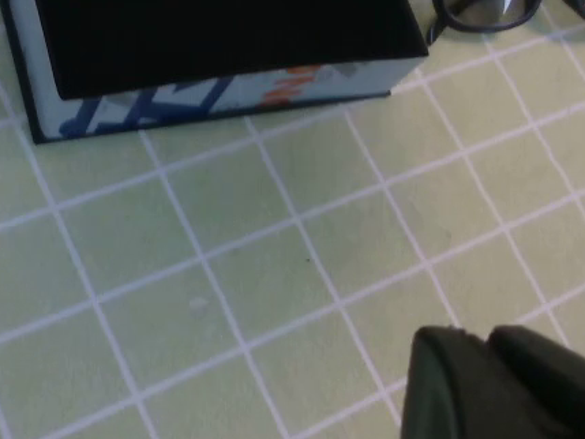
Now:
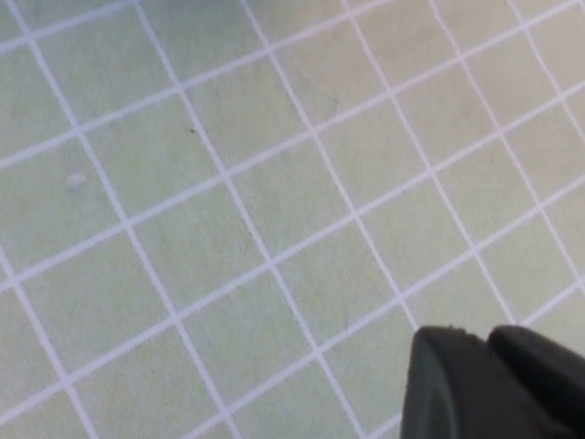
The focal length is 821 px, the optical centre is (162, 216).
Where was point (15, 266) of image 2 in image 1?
[139, 384]
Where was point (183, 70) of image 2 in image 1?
[301, 202]
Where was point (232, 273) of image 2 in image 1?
[345, 402]
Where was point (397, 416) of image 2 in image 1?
out of view
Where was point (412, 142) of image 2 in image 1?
[527, 278]
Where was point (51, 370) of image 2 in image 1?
out of view
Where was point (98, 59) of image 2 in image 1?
[222, 191]
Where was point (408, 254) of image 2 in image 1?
hidden
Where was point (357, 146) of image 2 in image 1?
[471, 280]
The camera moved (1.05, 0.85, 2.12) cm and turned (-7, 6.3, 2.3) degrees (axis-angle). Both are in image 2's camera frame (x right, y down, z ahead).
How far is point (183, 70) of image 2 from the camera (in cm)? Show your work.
In image 1: (301, 202)
Lens distortion: small
With the camera's turn undone = (301, 202) rotated by (7, -6.3, -2.3) degrees = (208, 98)
Shift in y = 98 − 70 = 28 px
Pixels from centre = 98 − 216 = -118 px
Depth = (focal length × move down − pixels from centre × move ahead) ÷ shift = (821 × 0.85 − (-118) × 2.12) ÷ 28 = (697.85 − (-250.16)) ÷ 28 = 948.01 ÷ 28 = 33.9 cm
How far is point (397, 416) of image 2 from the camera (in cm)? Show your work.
In image 1: out of view, so can't triangulate
Depth by eye ≈ 33.2 cm
